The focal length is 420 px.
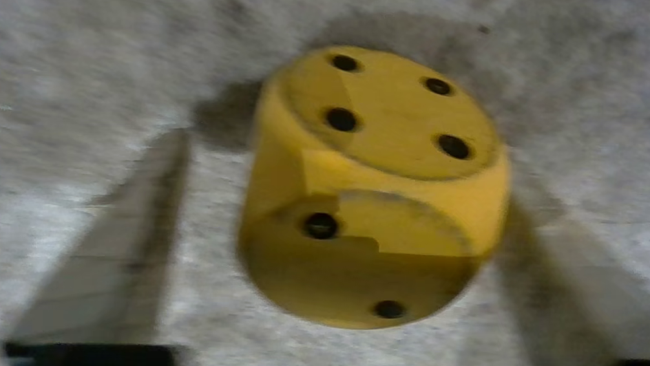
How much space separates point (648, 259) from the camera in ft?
0.529

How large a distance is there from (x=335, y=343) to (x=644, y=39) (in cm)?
17.7

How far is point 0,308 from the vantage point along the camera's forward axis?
22.7 cm

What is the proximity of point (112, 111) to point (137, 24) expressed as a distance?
0.035 m

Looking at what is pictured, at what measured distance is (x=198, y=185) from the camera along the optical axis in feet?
0.508

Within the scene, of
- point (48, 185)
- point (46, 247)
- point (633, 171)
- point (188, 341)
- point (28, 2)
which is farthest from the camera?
point (188, 341)

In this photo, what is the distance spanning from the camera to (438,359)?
0.217m

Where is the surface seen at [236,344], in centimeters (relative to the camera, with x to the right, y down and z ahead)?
(-4.9, 8.9, 22.7)

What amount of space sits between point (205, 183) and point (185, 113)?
30mm

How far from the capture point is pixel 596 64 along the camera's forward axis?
11.7cm

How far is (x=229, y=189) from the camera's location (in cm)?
15.4

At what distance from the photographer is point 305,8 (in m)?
0.112

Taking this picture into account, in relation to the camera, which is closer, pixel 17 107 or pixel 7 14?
pixel 7 14

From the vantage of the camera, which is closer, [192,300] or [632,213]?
[632,213]

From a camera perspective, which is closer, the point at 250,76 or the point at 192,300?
the point at 250,76

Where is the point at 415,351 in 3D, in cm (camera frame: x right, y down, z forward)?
(4.5, 8.5, 21.4)

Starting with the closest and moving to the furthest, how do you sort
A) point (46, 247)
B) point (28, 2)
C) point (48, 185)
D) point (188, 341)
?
point (28, 2), point (48, 185), point (46, 247), point (188, 341)

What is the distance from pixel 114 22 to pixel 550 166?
0.470 feet

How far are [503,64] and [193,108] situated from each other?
9.5 cm

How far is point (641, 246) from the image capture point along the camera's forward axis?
157 millimetres

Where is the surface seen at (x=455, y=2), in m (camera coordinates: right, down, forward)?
(0.034, -0.047, 0.109)

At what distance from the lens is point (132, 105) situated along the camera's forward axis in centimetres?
13.4

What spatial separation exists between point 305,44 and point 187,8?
0.115 ft
